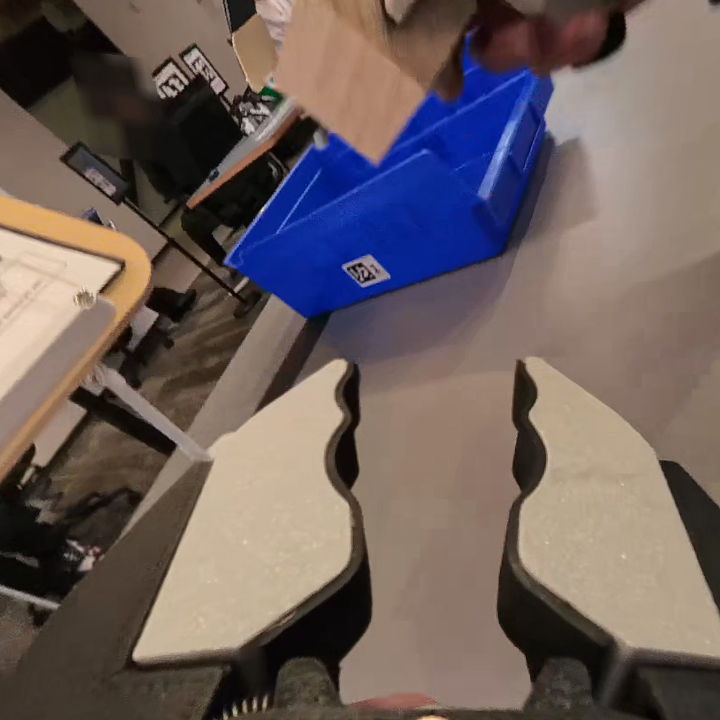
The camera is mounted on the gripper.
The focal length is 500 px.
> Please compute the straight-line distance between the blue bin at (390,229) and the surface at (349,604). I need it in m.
Roughly 0.373 metres in a straight line.
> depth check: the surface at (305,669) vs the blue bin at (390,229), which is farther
Looks like the blue bin at (390,229).
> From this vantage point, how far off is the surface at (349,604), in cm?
I'd estimate 6.9 centimetres.
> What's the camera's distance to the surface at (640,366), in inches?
Roughly 9.4 inches.
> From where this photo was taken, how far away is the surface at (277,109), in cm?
Looks like 268.9 centimetres.
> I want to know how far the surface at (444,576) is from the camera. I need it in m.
It's about 0.239 metres away.
